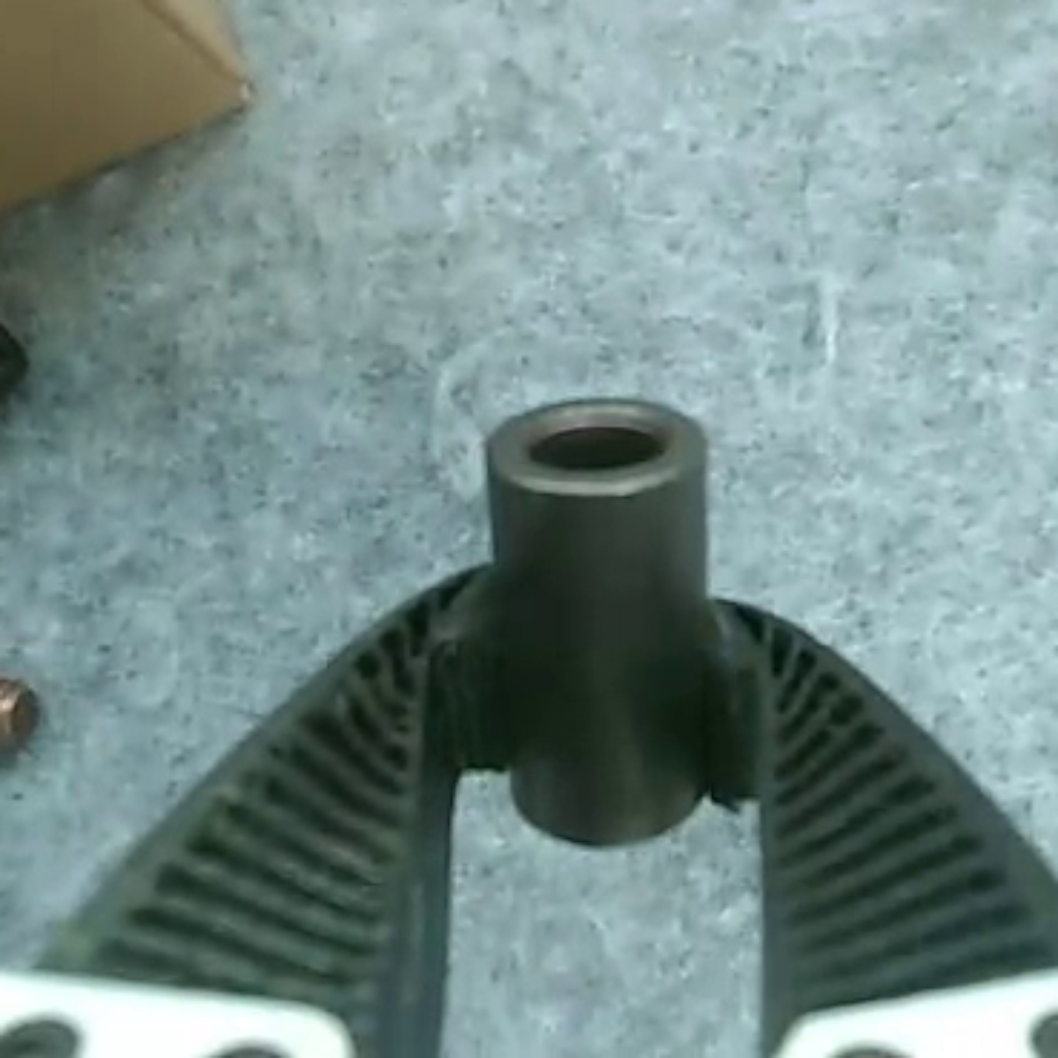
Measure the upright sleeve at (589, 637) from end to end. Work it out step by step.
Physical span ≈ 3.8 cm
Edge pixels: (558, 405), (618, 843)
Apparent span = √((618 − 558)² + (843 − 405)²) = 442 px
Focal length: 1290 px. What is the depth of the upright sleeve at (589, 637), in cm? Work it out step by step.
Depth = focal length × physical span / apparent span = 1290 × 3.8 / 442 = 11.1 cm
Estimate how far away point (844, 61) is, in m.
0.185
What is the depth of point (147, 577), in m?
0.184
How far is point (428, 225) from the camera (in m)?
0.188
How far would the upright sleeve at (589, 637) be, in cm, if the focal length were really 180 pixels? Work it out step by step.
Depth = focal length × physical span / apparent span = 180 × 3.8 / 442 = 1.5 cm
